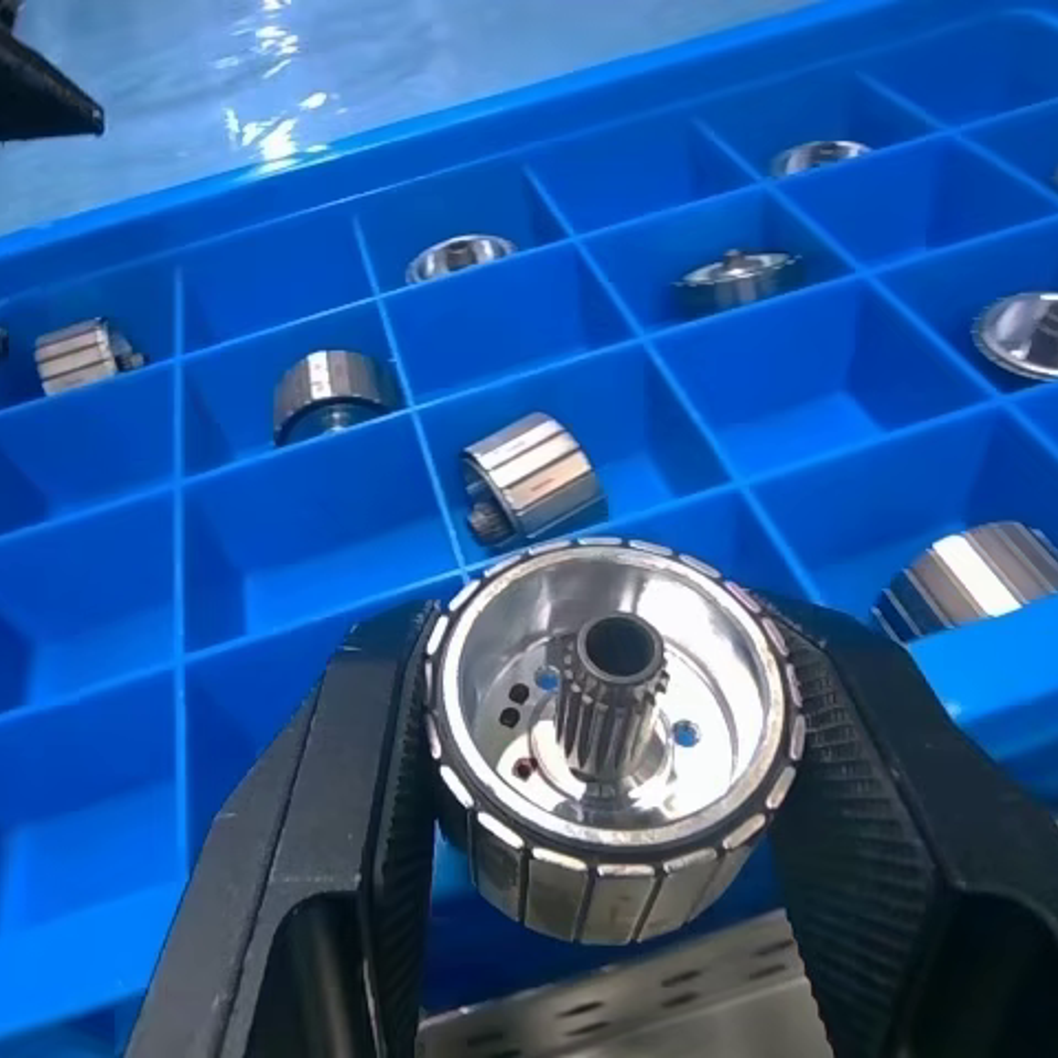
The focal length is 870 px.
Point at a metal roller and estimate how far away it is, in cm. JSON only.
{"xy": [618, 728], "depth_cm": 7.3}
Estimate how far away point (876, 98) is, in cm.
25.5
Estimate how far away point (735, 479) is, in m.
0.17
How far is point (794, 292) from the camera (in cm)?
20.4
